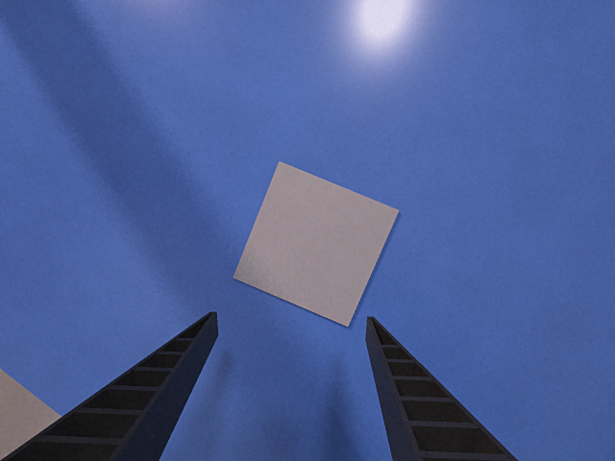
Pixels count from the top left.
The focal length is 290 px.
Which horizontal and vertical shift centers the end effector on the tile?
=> Slide 1.1 cm to the right and 2.0 cm up.
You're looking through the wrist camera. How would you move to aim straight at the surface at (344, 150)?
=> The offset is 3.0 cm to the right and 8.1 cm up.
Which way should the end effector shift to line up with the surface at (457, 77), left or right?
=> Looks like right.
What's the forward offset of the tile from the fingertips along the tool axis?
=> 6.6 cm ahead.
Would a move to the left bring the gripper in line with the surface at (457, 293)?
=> no
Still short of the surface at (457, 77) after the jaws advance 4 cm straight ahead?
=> yes
